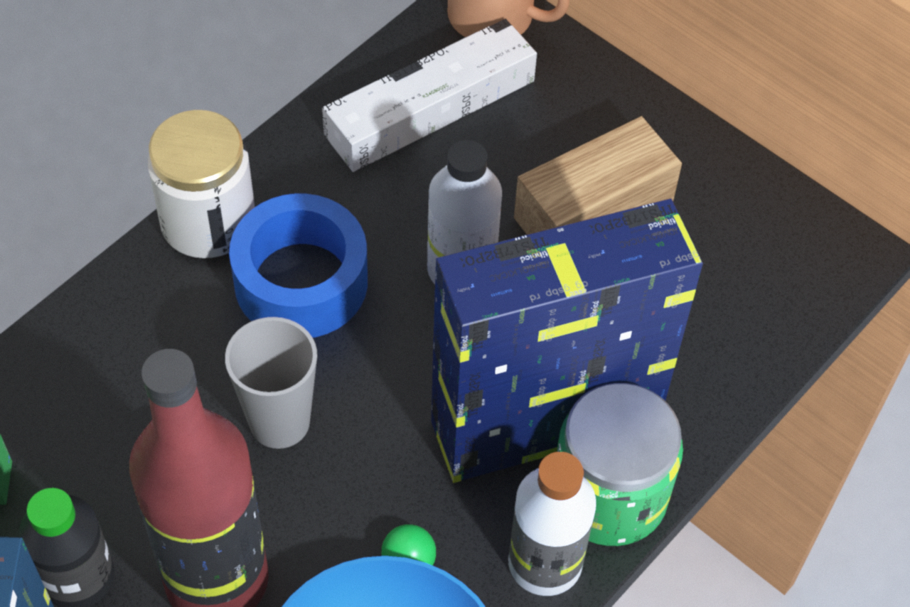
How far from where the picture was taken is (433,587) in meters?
1.177

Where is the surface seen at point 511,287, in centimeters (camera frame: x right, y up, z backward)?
(3.7, 1.0, -109.4)

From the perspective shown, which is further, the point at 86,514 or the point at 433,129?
the point at 433,129

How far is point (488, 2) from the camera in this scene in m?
1.462

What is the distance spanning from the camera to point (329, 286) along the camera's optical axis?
1.305 metres

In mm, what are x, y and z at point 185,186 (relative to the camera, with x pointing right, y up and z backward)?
(-209, 90, -1290)

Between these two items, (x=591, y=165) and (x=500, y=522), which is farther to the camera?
(x=591, y=165)

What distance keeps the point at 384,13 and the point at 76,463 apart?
147.4 centimetres

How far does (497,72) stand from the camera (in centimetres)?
143.9

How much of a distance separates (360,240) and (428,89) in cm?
17.3

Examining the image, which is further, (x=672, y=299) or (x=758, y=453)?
(x=758, y=453)

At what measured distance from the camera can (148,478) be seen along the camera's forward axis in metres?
1.040

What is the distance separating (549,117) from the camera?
1463 millimetres

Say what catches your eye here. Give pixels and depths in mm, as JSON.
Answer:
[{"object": "box", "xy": [554, 330], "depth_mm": 1121}]

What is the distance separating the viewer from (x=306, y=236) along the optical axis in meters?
1.375

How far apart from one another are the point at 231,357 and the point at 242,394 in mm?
29

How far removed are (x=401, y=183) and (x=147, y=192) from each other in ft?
3.528

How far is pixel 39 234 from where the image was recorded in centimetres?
237.2
